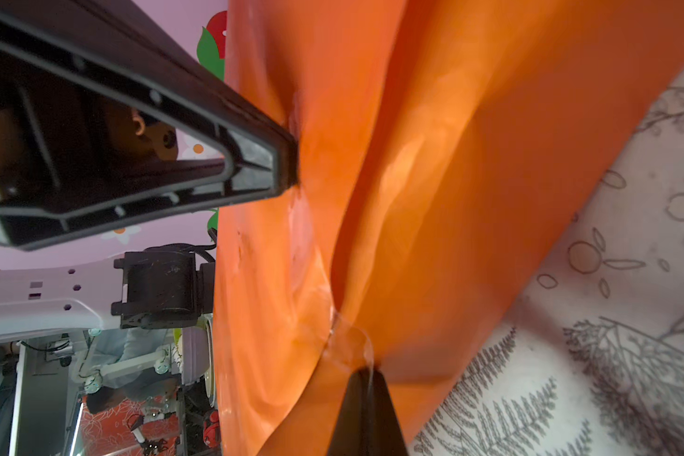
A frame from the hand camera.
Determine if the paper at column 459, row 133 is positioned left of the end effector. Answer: no
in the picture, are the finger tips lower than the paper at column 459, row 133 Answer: yes
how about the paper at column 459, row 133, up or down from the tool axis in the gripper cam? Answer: up
